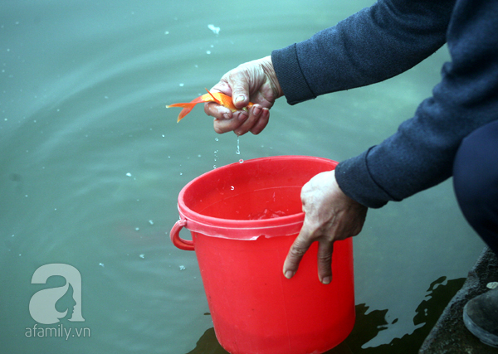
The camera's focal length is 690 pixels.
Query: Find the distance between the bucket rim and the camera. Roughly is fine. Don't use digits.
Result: one thousand fifty millimetres
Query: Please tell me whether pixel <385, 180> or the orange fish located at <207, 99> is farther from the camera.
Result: the orange fish located at <207, 99>
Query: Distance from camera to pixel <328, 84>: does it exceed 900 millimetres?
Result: yes
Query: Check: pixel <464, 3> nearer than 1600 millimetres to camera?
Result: yes
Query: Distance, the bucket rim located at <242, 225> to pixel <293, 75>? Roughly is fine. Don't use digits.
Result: three hundred thirty-one millimetres
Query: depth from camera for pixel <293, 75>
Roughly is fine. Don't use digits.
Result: one thousand two hundred forty millimetres
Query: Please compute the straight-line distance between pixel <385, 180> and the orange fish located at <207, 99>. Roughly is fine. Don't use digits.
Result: three hundred eighty-five millimetres
